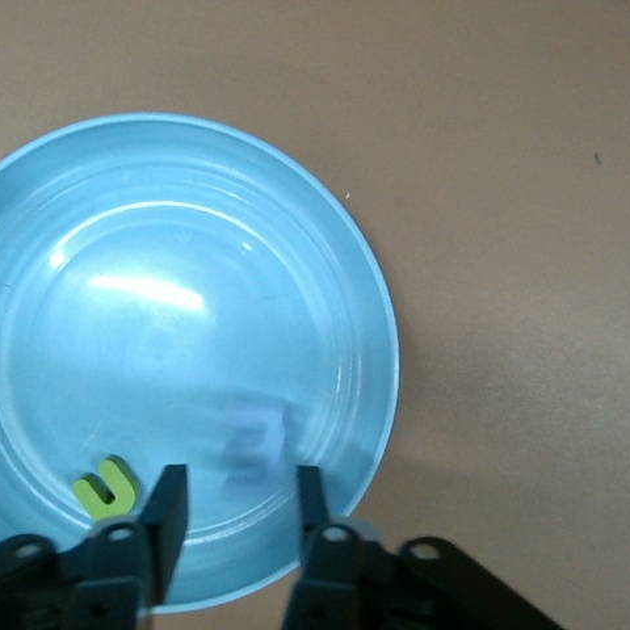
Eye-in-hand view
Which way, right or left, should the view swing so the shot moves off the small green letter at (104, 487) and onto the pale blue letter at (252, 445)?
right
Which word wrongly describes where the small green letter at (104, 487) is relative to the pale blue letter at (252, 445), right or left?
right
